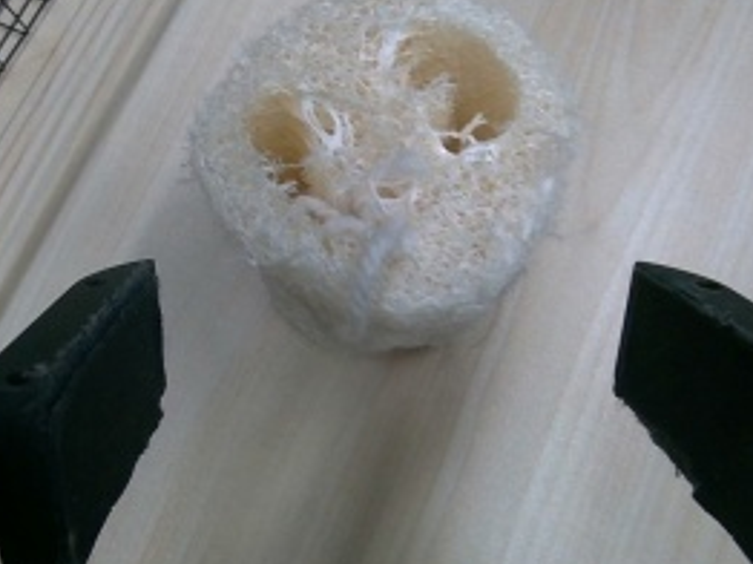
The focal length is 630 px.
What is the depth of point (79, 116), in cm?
18.3
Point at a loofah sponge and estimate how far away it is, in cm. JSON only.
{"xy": [383, 128], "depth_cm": 9.9}
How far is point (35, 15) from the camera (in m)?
0.190
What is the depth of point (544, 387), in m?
0.166
